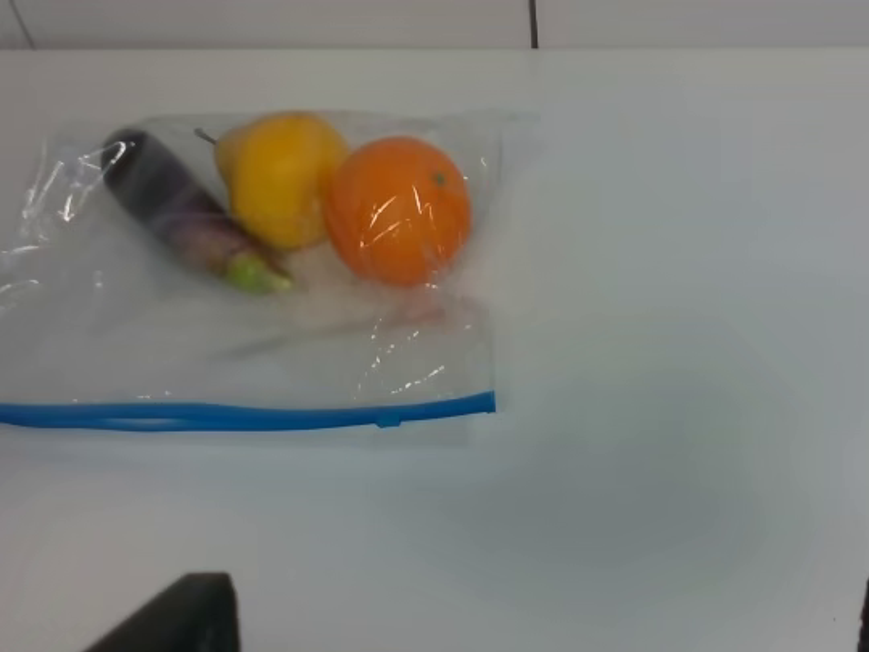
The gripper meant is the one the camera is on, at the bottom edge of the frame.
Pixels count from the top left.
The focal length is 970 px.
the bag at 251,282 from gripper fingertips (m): 0.440
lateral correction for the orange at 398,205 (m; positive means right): -0.060
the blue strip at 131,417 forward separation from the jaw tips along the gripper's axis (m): 0.329
